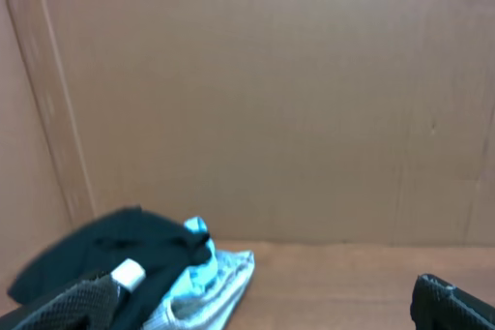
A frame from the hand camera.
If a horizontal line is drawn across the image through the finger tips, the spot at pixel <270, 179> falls above it.
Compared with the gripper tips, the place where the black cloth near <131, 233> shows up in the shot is higher.
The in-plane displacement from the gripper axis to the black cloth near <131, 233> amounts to 0.19 m left and 0.20 m down.
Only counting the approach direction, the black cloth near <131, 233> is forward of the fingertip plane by 0.29 m.
